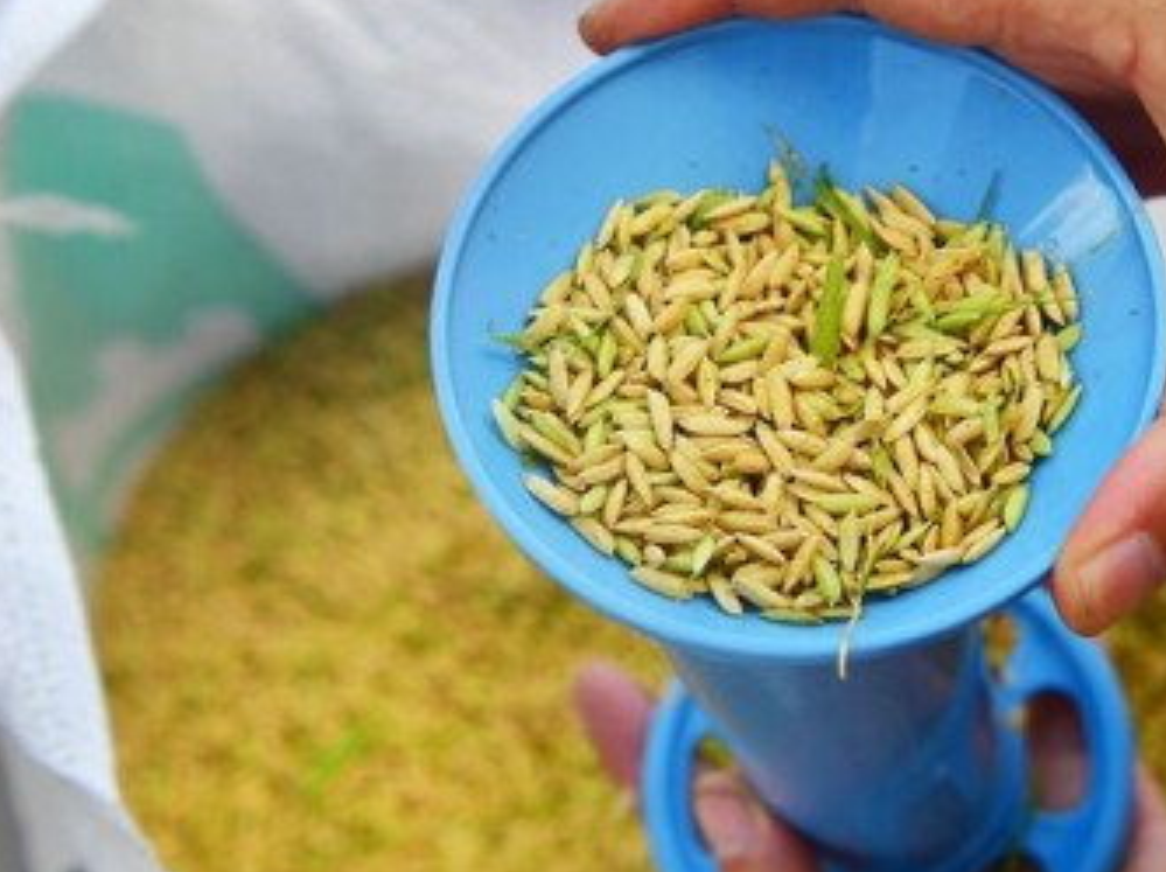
Query: Can you tell how far the harvested grain heap at (796, 393) is from the camera? Report lengths in m. Leave out the unit.
Result: 0.466
Query: The spot at (197, 677) or the funnel rim: which one is nearer the camera?
Result: funnel rim
Query: What's the camera's distance to the blue plastic container? Report lengths in m. Leave out the unit.
Result: 0.458
Query: How far apart, point to point, are the spot at (197, 677) and the funnel rim at (709, 618)? Report lengths in m. Leave out the unit.
Result: 0.263
Query: depth check: the spot at (646, 425) beyond the spot at (299, 243)?
Result: No.
Query: what depth is the spot at (933, 383) at
Report lengths in m. Leave out the unit.
Result: 0.464
Query: Estimate the true distance between the harvested grain heap at (796, 393) and the blue plastic container at (908, 649). Report lengths in m. Leave out the unit.
Result: 0.043
Query: distance from the spot at (299, 243) to the spot at (933, 383)? Report lengths in m. Leave out the unit.
Result: 0.279
